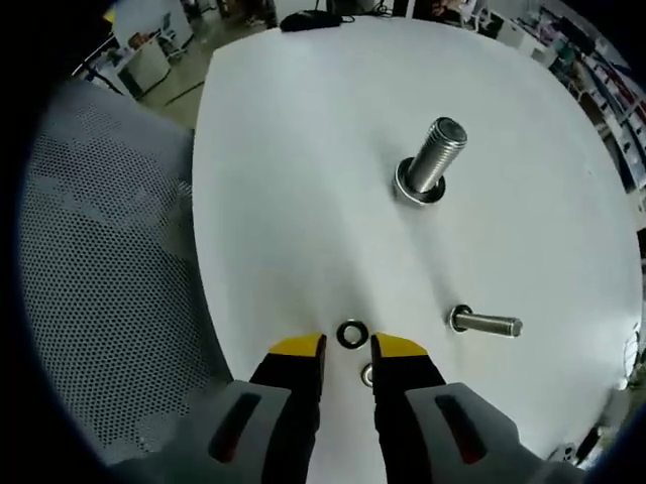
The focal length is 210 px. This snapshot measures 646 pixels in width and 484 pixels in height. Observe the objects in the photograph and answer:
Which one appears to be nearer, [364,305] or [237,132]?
[364,305]

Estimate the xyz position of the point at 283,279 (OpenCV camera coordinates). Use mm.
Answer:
(-36, 25, 133)

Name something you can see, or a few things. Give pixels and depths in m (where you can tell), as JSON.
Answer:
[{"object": "white round table", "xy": [304, 182], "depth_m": 0.149}, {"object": "upright threaded steel stud", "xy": [435, 161], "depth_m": 0.100}, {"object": "small dark metal ring washer", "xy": [350, 334]}, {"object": "loose steel bolt", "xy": [487, 323], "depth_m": 0.090}]

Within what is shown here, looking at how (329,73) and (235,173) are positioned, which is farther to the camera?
(329,73)

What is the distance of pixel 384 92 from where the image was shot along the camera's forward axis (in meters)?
0.176

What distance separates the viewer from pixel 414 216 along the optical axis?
0.142 meters

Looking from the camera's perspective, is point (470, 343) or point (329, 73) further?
point (329, 73)

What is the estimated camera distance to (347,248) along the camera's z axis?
137mm

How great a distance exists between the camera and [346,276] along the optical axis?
0.133m

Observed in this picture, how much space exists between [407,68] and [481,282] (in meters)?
0.256

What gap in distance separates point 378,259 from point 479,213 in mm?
94

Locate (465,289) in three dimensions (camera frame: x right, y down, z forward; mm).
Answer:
(90, 34, 129)

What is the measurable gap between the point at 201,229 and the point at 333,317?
11.9cm

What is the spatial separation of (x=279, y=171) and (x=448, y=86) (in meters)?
0.229

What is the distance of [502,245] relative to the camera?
137 millimetres

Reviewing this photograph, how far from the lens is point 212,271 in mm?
134

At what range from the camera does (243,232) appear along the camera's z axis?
14.1 cm

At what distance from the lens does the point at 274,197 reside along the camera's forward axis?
0.481ft
